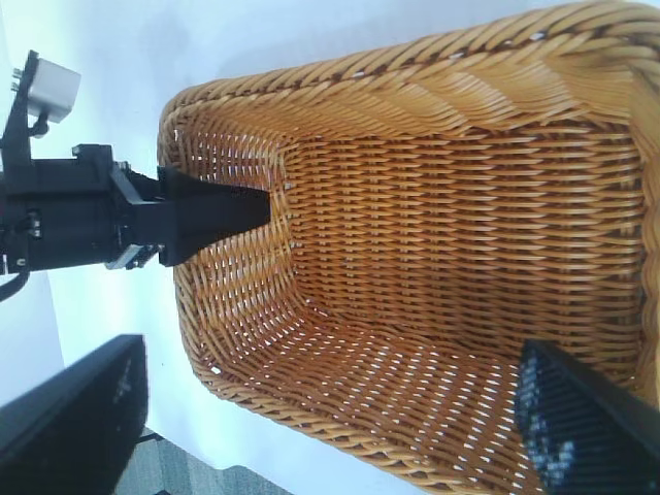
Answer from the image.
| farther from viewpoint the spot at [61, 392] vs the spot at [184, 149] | The spot at [184, 149]. |
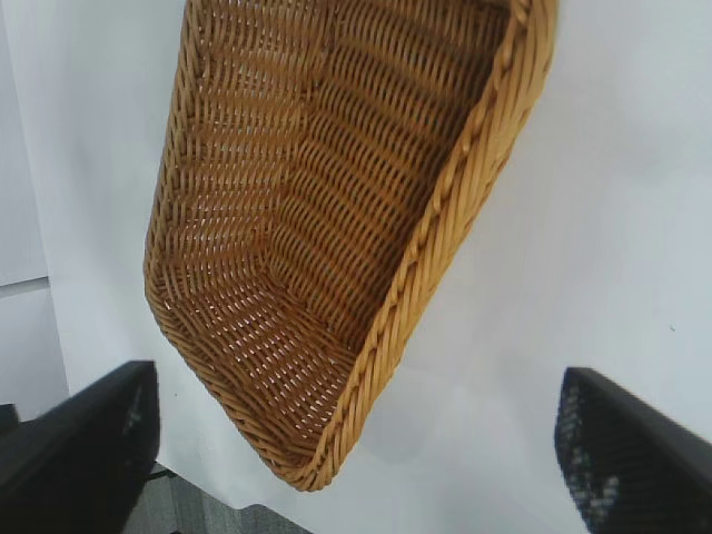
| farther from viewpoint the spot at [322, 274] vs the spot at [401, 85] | The spot at [322, 274]. |
